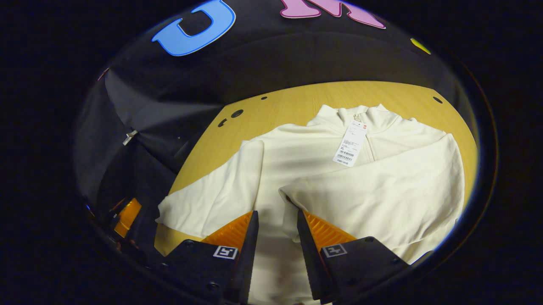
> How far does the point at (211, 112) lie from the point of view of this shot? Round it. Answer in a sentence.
That's 24 inches.
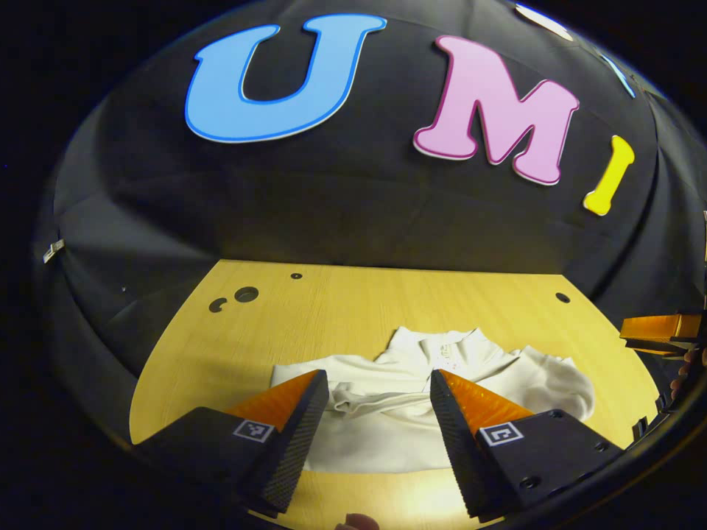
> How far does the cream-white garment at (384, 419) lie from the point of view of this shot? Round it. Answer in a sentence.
That's 10 inches.
